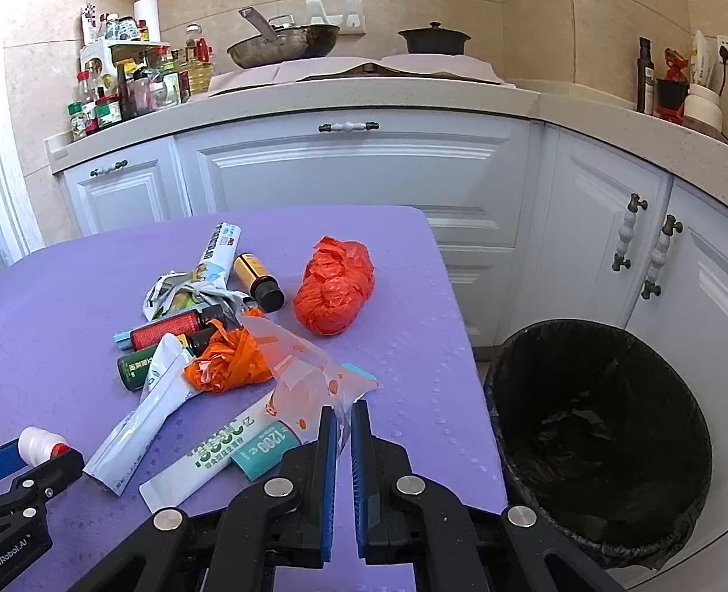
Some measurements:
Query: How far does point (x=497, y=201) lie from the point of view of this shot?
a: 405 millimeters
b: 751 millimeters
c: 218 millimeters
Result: b: 751 millimeters
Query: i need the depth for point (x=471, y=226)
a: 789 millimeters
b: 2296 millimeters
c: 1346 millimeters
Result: a: 789 millimeters
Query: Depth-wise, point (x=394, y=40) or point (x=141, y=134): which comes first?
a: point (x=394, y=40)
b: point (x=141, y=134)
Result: b: point (x=141, y=134)
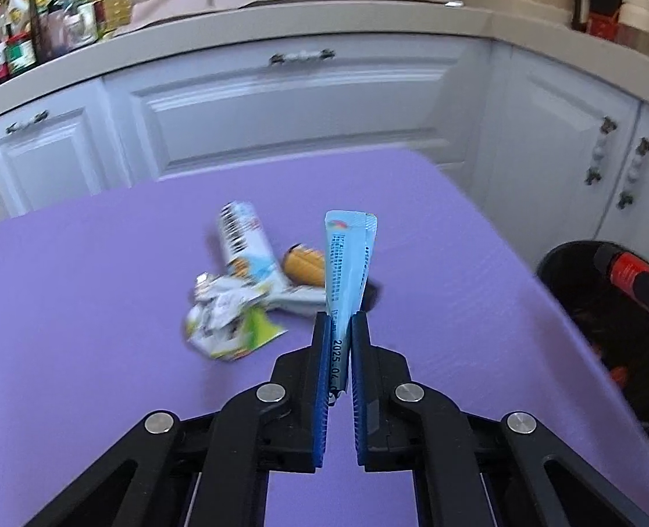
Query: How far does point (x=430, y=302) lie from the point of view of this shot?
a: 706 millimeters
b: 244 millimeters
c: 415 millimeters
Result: b: 244 millimeters
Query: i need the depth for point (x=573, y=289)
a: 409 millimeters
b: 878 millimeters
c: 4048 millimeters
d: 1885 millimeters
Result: a: 409 millimeters
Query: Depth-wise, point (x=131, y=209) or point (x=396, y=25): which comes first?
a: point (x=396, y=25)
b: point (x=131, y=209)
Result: b: point (x=131, y=209)
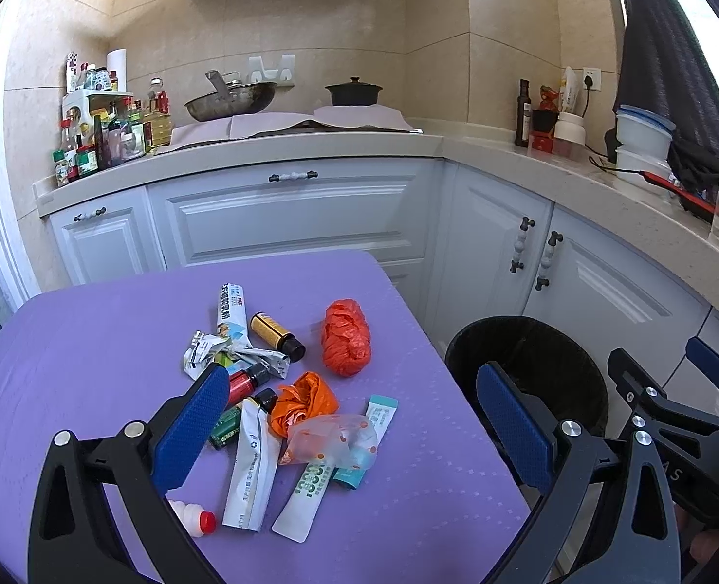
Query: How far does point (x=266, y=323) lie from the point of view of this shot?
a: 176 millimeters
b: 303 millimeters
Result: b: 303 millimeters
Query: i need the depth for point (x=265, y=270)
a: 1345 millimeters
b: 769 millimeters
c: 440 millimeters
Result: c: 440 millimeters
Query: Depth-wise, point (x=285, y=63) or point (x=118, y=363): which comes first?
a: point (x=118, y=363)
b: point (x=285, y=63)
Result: a: point (x=118, y=363)
